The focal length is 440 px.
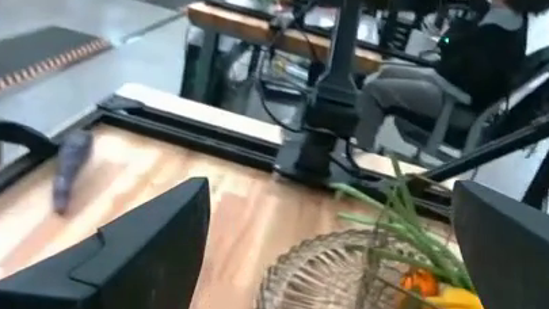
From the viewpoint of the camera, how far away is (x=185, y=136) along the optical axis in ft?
2.499

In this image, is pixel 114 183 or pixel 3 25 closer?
pixel 114 183

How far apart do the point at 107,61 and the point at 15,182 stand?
9.429ft

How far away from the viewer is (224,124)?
0.844 metres

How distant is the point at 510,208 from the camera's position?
3.35 inches

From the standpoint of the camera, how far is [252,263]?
0.553 m

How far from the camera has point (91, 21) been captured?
3.902 m

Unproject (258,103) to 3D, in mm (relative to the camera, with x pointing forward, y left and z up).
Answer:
(2814, 101, 328)

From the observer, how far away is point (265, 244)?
1.926 ft

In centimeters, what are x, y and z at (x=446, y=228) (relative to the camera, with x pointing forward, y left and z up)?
(71.2, -28.2, -12.1)

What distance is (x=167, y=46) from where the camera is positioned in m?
3.815

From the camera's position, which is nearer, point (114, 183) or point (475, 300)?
point (475, 300)

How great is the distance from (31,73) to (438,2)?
2.953 meters

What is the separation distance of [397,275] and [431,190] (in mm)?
264

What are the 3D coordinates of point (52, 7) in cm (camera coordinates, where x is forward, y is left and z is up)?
(396.8, 199.9, 132.8)

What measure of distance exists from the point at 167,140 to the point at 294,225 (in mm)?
275

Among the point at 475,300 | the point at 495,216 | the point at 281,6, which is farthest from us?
the point at 281,6

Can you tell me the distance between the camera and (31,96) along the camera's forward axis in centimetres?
255.4

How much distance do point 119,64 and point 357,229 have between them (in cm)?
298.6

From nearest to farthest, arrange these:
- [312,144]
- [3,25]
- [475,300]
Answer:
[475,300] < [312,144] < [3,25]

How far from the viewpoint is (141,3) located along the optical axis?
15.576 feet

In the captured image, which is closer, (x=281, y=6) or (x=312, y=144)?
(x=312, y=144)

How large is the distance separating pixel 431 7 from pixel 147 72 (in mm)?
3053
